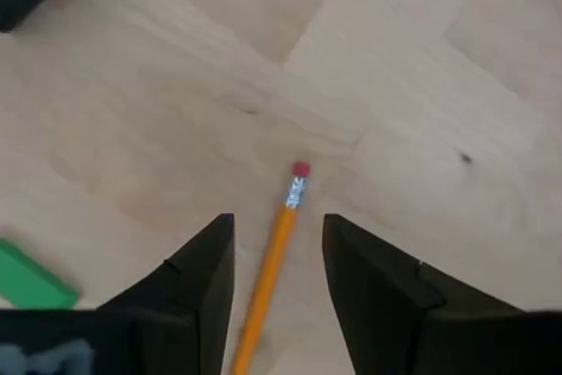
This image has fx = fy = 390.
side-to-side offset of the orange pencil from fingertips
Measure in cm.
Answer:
For the orange pencil: 1.6 cm right.
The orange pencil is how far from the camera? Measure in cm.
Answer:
That's 17.2 cm.
